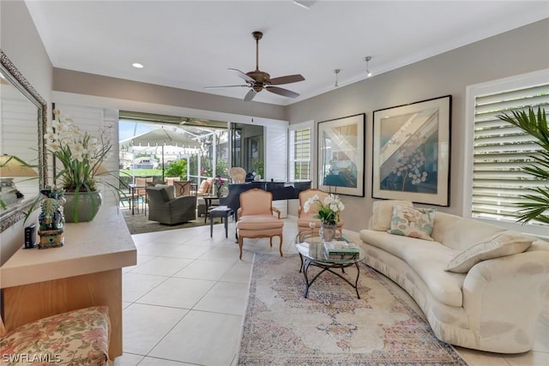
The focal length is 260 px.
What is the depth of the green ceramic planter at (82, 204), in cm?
203.5
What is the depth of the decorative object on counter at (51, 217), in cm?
146.1
